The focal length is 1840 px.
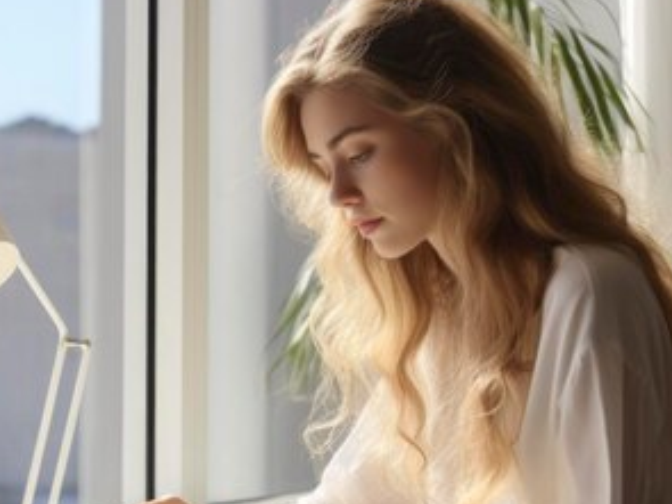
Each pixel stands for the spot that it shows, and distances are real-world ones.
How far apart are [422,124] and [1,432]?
3.96 ft

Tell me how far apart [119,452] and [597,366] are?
5.09 ft

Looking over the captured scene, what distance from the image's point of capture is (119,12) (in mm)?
2996

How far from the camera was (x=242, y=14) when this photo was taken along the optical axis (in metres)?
3.24

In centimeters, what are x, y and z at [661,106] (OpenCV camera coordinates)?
(58, -26, 330)

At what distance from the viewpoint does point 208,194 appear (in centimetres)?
296

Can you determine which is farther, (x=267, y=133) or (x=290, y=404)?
(x=290, y=404)

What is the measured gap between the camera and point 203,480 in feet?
9.80

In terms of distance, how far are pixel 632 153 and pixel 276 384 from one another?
2.46 ft

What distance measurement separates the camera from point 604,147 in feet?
9.38

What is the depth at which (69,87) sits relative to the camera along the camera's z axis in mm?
2916

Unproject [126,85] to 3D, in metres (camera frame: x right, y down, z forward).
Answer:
(-0.34, -0.27, 3.00)

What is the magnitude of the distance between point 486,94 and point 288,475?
1.66 meters

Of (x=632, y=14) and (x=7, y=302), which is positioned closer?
(x=7, y=302)

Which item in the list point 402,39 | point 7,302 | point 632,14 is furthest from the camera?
point 632,14

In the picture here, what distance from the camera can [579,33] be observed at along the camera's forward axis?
11.3 feet

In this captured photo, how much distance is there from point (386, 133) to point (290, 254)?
1.60 m

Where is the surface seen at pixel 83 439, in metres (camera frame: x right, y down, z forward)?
(-0.41, 0.30, 2.96)

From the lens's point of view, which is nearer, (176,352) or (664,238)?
(664,238)

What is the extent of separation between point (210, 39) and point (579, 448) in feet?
5.60

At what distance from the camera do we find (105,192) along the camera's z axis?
297 cm

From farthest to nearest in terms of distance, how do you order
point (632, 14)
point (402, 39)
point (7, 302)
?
point (632, 14) → point (7, 302) → point (402, 39)

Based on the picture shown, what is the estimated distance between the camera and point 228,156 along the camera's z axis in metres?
3.24
